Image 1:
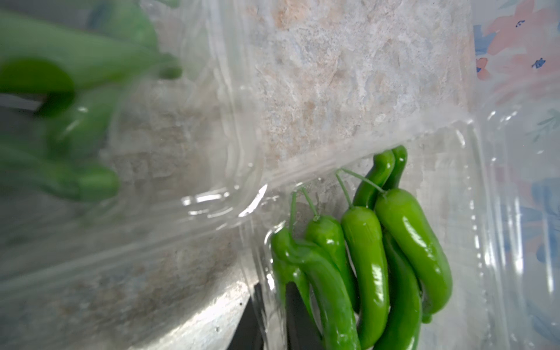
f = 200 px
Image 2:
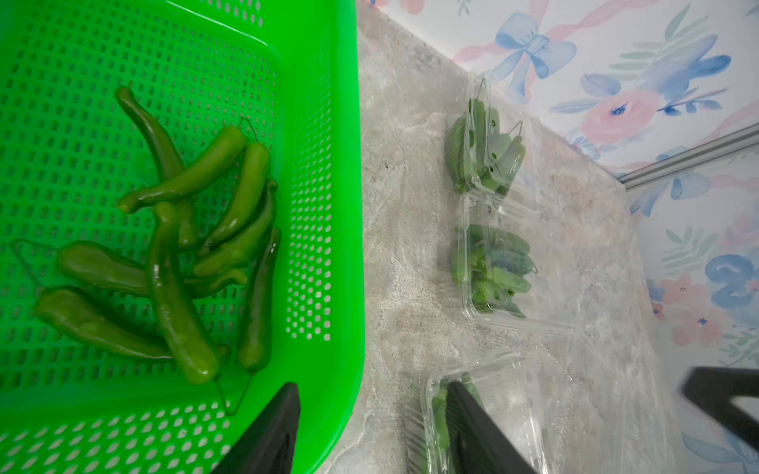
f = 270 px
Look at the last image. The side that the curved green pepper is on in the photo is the left.
